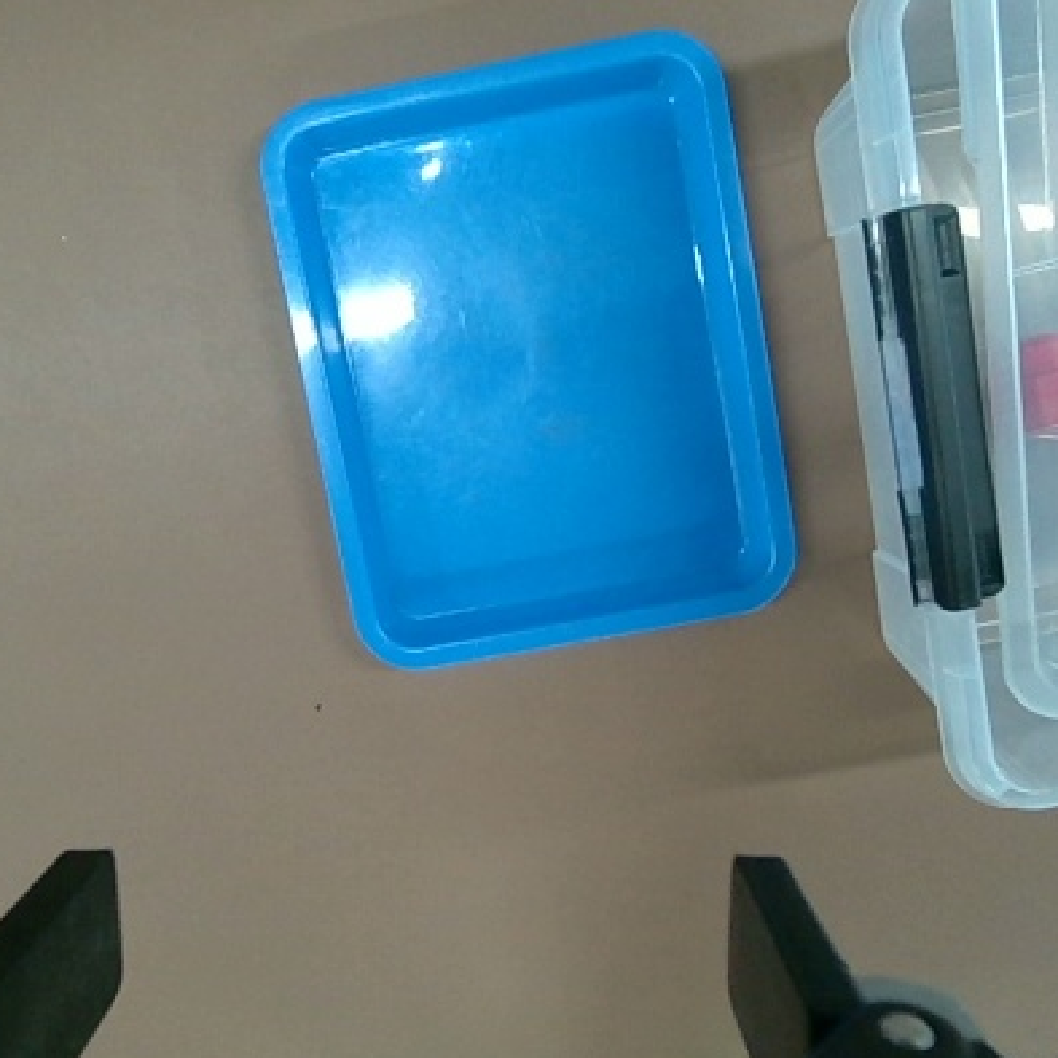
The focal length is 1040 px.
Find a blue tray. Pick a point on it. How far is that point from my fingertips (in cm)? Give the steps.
Where the fingertips would meet: at (423, 918), depth ≈ 16.4 cm
Blue tray: at (514, 243), depth ≈ 61.4 cm
Forward = object depth − fingertip depth = 61.4 − 16.4 = 45.0 cm
Right of the fingertips ≈ 2.5 cm
Down from the fingertips ≈ -22.8 cm
Total distance = √(forward² + right² + down²) = √(45.0² + 2.5² + (-22.8)²) = 50.5 cm
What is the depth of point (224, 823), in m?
0.673
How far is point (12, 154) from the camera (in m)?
0.615
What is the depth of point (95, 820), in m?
0.675
